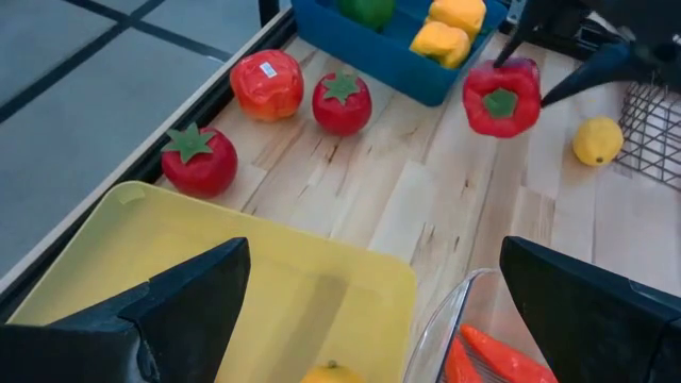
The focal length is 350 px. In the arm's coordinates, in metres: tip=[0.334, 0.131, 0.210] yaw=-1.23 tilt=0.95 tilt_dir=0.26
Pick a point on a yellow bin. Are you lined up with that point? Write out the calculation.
Yellow bin: pixel (332, 290)
Where the gripper would land, going straight down: (330, 363)
Gap right in the picture ≈ 0.001 m
Gap up in the picture ≈ 0.060 m
Picture right, in the arm's axes = (cos(yaw), sin(yaw)) = (cos(-1.23), sin(-1.23)) = (0.334, -0.942)
Picture up, in the arm's axes = (-sin(yaw), cos(yaw)) = (0.942, 0.334)
Move = gap right · picture right + gap up · picture up = 0.001 · (0.334, -0.942) + 0.060 · (0.942, 0.334) = (0.057, 0.019) m
Target = tip + move = (0.334, 0.131) + (0.057, 0.019) = (0.391, 0.150) m
Distance to move = √(0.057² + 0.019²) = 0.060 m
Lined up (within 0.02 m)? 0.060 ≥ 0.02, so no
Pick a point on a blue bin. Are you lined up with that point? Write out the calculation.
Blue bin: pixel (377, 52)
Where the gripper would land, going straight down: (330, 363)
Gap right in the picture ≈ 0.047 m
Gap up in the picture ≈ 0.342 m
Picture right, in the arm's axes = (cos(yaw), sin(yaw)) = (cos(-1.23), sin(-1.23)) = (0.334, -0.942)
Picture up, in the arm's axes = (-sin(yaw), cos(yaw)) = (0.942, 0.334)
Move = gap right · picture right + gap up · picture up = 0.047 · (0.334, -0.942) + 0.342 · (0.942, 0.334) = (0.338, 0.070) m
Target = tip + move = (0.334, 0.131) + (0.338, 0.070) = (0.672, 0.201) m
Distance to move = √(0.338² + 0.070²) = 0.345 m
Lined up (within 0.02 m)? 0.345 ≥ 0.02, so no
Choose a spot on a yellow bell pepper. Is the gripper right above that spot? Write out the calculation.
Yellow bell pepper: pixel (441, 43)
Where the gripper would land, going straight down: (330, 363)
Gap right in the picture ≈ 0.122 m
Gap up in the picture ≈ 0.340 m
Picture right, in the arm's axes = (cos(yaw), sin(yaw)) = (cos(-1.23), sin(-1.23)) = (0.334, -0.942)
Picture up, in the arm's axes = (-sin(yaw), cos(yaw)) = (0.942, 0.334)
Move = gap right · picture right + gap up · picture up = 0.122 · (0.334, -0.942) + 0.340 · (0.942, 0.334) = (0.361, -0.001) m
Target = tip + move = (0.334, 0.131) + (0.361, -0.001) = (0.695, 0.130) m
Distance to move = √(0.361² + (-0.001)²) = 0.361 m
Lined up (within 0.02 m)? 0.361 ≥ 0.02, so no
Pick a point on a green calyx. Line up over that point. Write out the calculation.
Green calyx: pixel (187, 143)
Where the gripper would land, going straight down: (330, 363)
Gap right in the picture ≈ -0.136 m
Gap up in the picture ≈ 0.167 m
Picture right, in the arm's axes = (cos(yaw), sin(yaw)) = (cos(-1.23), sin(-1.23)) = (0.334, -0.942)
Picture up, in the arm's axes = (-sin(yaw), cos(yaw)) = (0.942, 0.334)
Move = gap right · picture right + gap up · picture up = -0.136 · (0.334, -0.942) + 0.167 · (0.942, 0.334) = (0.112, 0.184) m
Target = tip + move = (0.334, 0.131) + (0.112, 0.184) = (0.446, 0.315) m
Distance to move = √(0.112² + 0.184²) = 0.215 m
Already lined up (within 0.02 m)? 0.215 ≥ 0.02, so no
